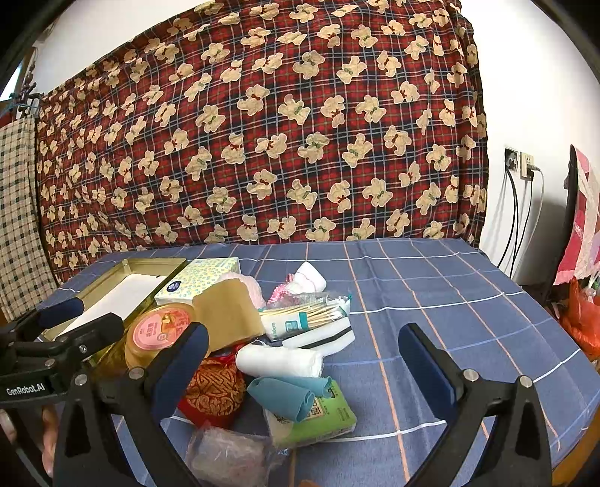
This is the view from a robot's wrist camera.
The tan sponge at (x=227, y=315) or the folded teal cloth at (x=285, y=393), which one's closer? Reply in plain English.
The folded teal cloth at (x=285, y=393) and the tan sponge at (x=227, y=315) differ in depth, and the closer of them is the folded teal cloth.
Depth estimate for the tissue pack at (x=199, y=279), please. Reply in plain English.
The tissue pack at (x=199, y=279) is at a depth of 30.9 centimeters.
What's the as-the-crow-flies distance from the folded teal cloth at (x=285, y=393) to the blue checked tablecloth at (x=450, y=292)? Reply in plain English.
The real-world distance between the folded teal cloth at (x=285, y=393) and the blue checked tablecloth at (x=450, y=292) is approximately 32.3 centimeters.
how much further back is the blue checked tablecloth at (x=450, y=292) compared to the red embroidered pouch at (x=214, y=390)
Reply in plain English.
The difference in camera distance, the blue checked tablecloth at (x=450, y=292) minus the red embroidered pouch at (x=214, y=390), is 16.5 centimeters.
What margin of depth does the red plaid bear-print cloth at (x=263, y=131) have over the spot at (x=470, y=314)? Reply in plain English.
The camera's distance to the red plaid bear-print cloth at (x=263, y=131) is greater than its distance to the spot at (x=470, y=314) by 19.1 centimeters.
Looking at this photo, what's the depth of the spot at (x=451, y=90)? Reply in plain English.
The photo places the spot at (x=451, y=90) at a depth of 39.4 centimeters.
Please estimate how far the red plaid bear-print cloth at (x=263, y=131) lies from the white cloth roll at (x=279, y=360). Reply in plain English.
The estimated distance from the white cloth roll at (x=279, y=360) to the red plaid bear-print cloth at (x=263, y=131) is 47.4 centimeters.
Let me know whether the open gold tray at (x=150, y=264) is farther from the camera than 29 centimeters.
yep
